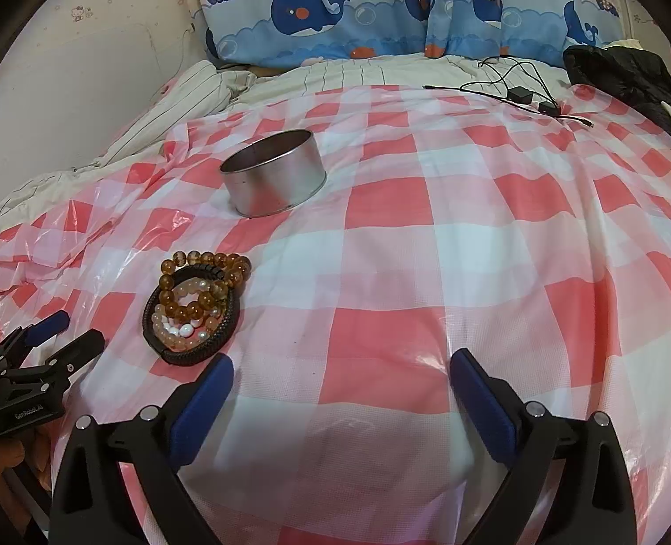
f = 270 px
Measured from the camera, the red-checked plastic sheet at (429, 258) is 144 mm away.
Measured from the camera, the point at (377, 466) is 81 mm away.
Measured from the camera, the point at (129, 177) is 392 mm away.
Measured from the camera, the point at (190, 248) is 211 mm away.
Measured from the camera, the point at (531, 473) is 36 mm away.
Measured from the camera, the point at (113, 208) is 298 mm away.
